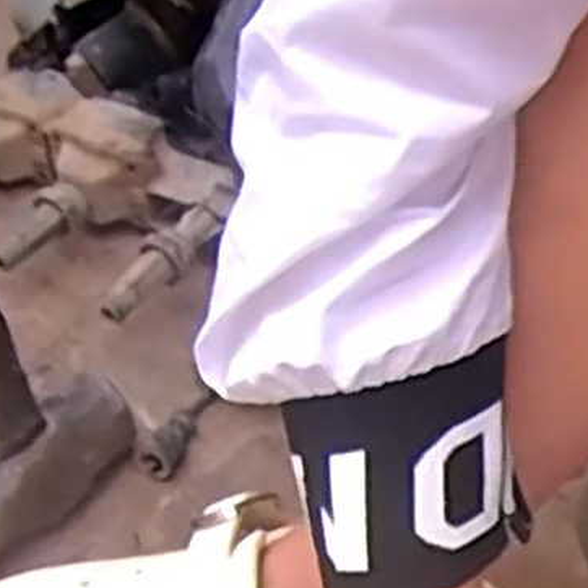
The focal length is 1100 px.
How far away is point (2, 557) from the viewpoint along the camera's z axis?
0.522 metres

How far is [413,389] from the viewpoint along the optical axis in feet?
1.004

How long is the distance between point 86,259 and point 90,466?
0.173m

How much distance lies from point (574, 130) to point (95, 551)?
0.341 meters

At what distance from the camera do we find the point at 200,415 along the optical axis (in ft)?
1.944

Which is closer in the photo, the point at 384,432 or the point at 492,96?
the point at 492,96

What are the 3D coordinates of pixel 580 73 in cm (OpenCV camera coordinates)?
(7.2, -5.5, 27.9)

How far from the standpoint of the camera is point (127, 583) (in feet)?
1.526

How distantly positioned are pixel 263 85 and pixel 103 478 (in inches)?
11.68

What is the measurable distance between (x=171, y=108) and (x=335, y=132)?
45.7 cm

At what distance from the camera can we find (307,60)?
0.955 ft

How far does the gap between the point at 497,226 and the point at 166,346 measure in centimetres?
33.7

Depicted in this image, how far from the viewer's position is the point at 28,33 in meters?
0.784

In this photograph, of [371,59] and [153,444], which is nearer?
[371,59]

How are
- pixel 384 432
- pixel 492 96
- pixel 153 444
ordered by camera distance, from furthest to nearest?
pixel 153 444 > pixel 384 432 > pixel 492 96

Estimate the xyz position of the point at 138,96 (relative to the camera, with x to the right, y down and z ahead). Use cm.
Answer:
(-10.4, -13.2, 72.9)

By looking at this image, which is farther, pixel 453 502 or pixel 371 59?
pixel 453 502

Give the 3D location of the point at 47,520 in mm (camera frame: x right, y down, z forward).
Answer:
(-119, 109, 535)

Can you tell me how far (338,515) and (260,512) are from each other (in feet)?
0.522

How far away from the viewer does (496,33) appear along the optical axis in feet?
0.873

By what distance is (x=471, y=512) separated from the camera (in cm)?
31.5

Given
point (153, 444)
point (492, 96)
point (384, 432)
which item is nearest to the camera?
point (492, 96)

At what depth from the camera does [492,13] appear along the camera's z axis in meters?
0.263
